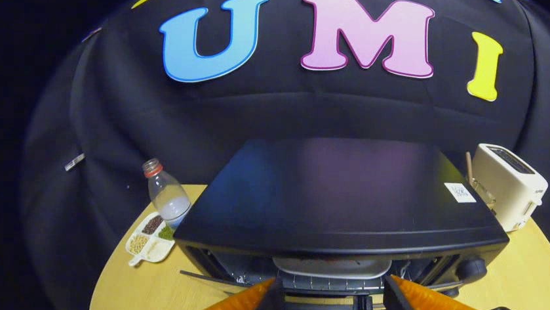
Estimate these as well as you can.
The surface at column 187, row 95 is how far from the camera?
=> It's about 65.0 centimetres away.
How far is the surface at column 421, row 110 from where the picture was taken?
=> About 53.7 centimetres.
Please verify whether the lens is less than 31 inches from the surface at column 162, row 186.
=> Yep.
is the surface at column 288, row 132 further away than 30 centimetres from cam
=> Yep.
